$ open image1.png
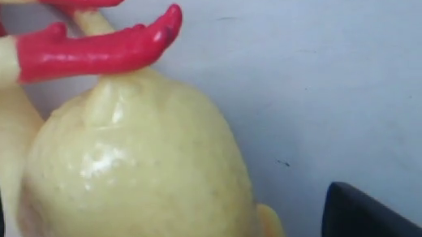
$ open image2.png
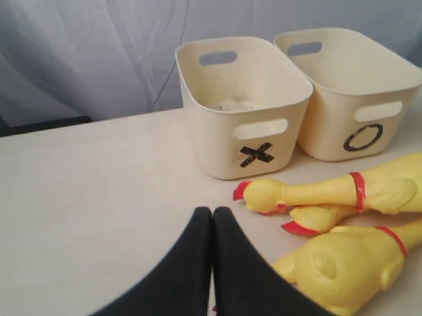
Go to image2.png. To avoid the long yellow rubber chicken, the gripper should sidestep left.
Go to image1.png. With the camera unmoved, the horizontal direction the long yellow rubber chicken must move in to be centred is right.
